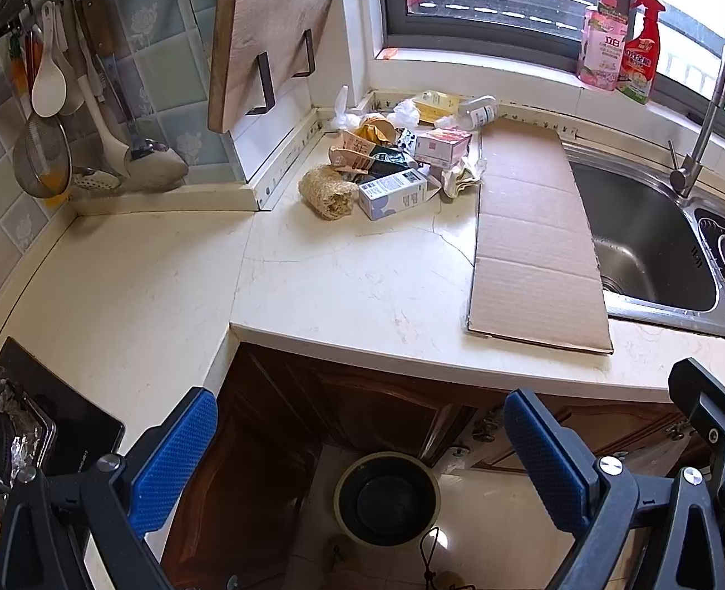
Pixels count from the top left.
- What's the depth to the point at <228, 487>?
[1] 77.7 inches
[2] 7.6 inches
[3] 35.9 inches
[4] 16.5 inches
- 4
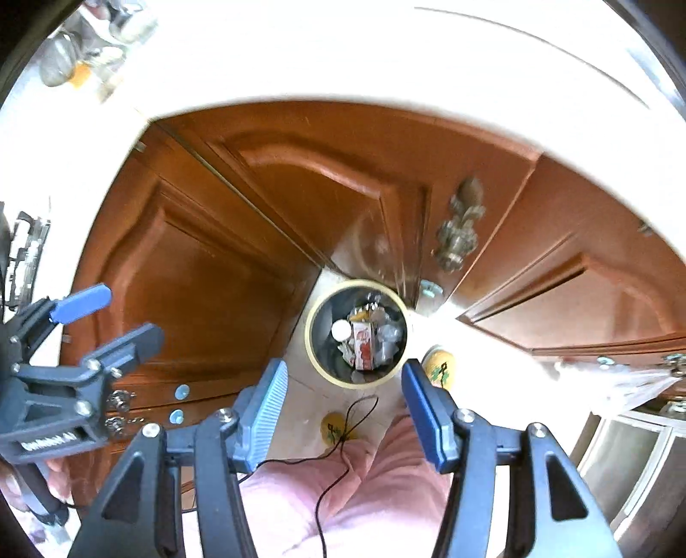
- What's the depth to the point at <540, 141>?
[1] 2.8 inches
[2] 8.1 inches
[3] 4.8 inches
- 1
